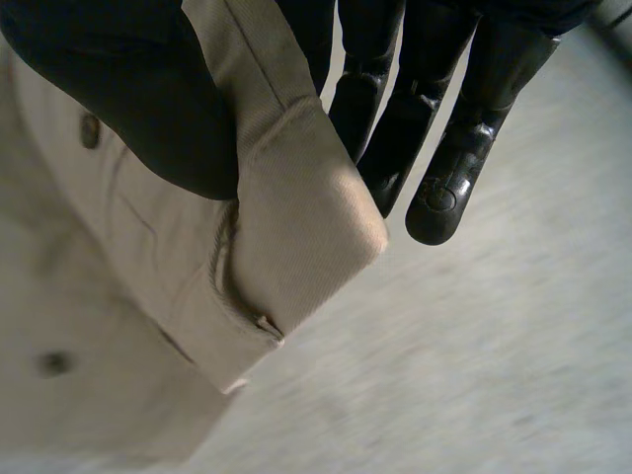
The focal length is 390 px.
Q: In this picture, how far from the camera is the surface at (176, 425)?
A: 0.497 m
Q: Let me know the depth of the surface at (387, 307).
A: 0.637 m
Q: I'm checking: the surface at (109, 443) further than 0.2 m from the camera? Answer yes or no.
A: Yes
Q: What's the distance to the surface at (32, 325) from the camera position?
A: 0.496 m
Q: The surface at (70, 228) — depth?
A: 0.545 m
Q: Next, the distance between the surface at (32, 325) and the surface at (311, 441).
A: 0.398 m
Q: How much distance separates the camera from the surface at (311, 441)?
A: 0.530 m
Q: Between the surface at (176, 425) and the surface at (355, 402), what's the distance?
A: 0.246 m
